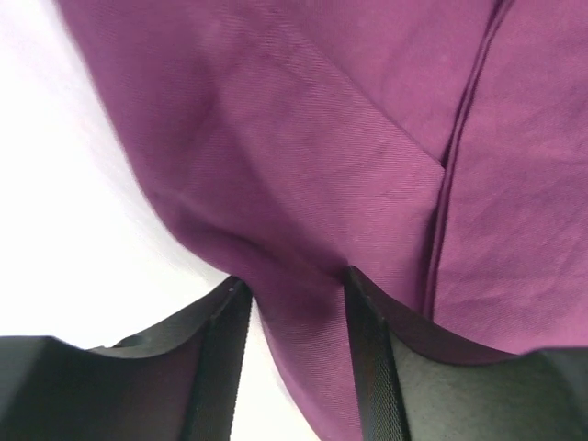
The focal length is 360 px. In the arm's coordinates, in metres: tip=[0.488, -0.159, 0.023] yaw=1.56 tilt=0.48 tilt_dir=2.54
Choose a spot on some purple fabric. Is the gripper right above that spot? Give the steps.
Purple fabric: pixel (285, 126)
Going straight down, the gripper lands at: (297, 272)
Gap right in the picture ~ -0.005 m
Gap up in the picture ~ 0.060 m
Picture right, in the arm's axes = (cos(yaw), sin(yaw)) = (cos(1.56), sin(1.56)) = (0.011, 1.000)
Picture up, in the arm's axes = (-sin(yaw), cos(yaw)) = (-1.000, 0.011)
Move = gap right * picture right + gap up * picture up = -0.005 * (0.011, 1.000) + 0.060 * (-1.000, 0.011) = (-0.060, -0.004) m
New position = tip + move = (0.488, -0.159) + (-0.060, -0.004) = (0.428, -0.163) m
Distance to move = sqrt((-0.060)**2 + (-0.004)**2) = 0.060 m
Lined up (within 0.02 m)? 0.060 >= 0.02, so no
